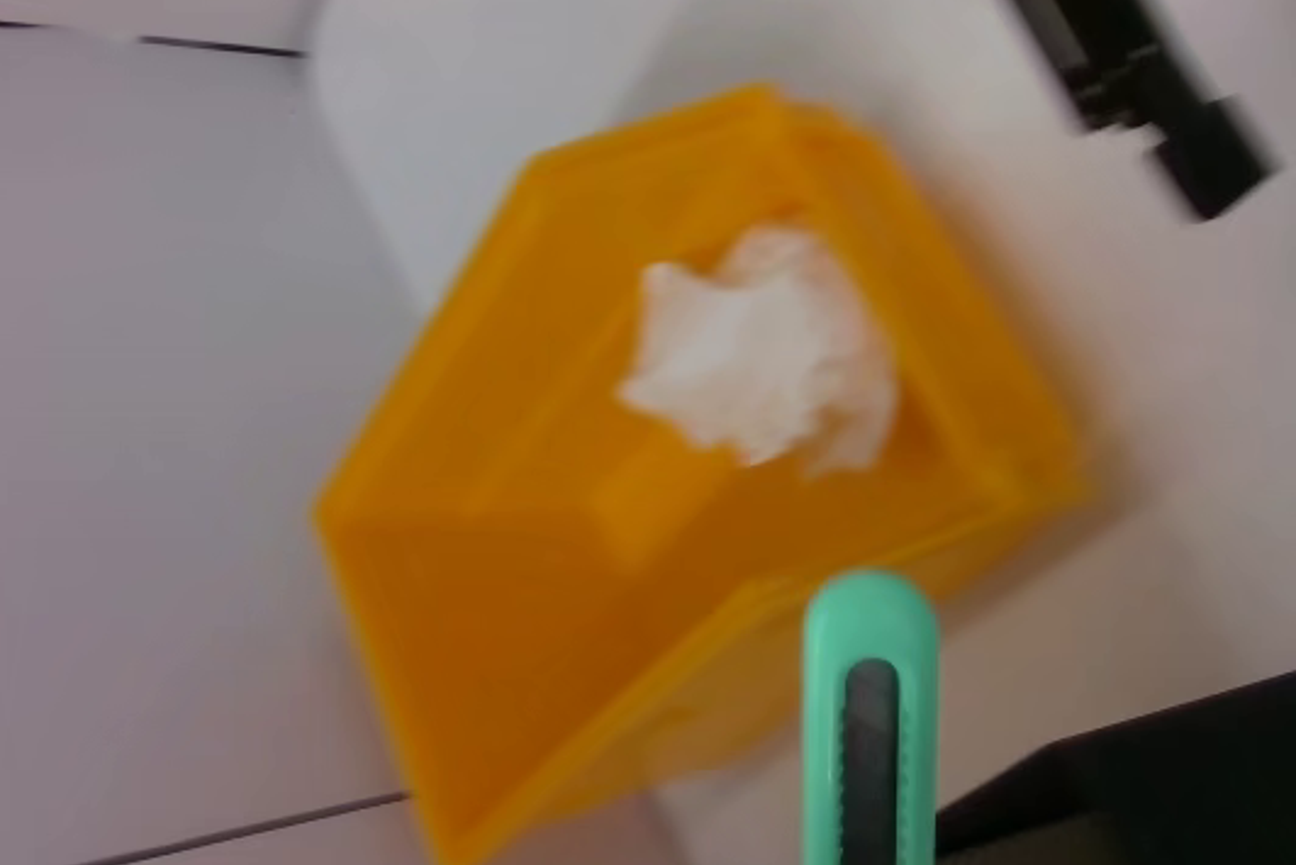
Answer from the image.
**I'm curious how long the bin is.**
I'd put the bin at 0.235 m.

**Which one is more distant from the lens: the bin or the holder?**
The bin, it's more distant.

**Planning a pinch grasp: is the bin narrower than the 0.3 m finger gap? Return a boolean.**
true

